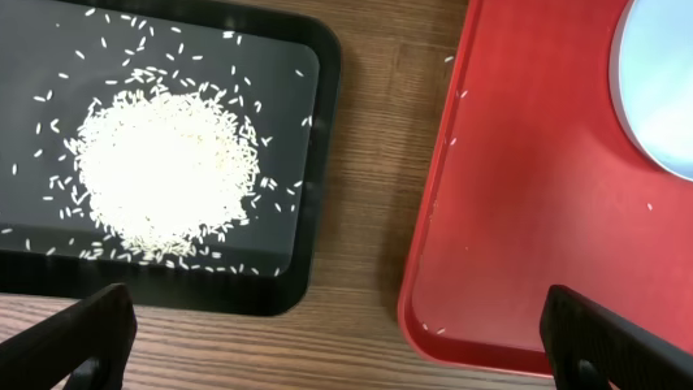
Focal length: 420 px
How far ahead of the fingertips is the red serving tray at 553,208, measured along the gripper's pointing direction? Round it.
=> The red serving tray at 553,208 is 21 cm ahead.
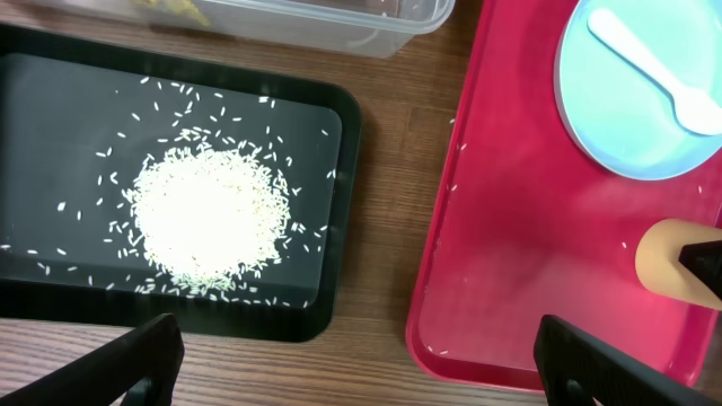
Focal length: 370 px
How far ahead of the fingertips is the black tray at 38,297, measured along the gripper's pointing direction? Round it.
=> The black tray at 38,297 is 14 cm ahead.
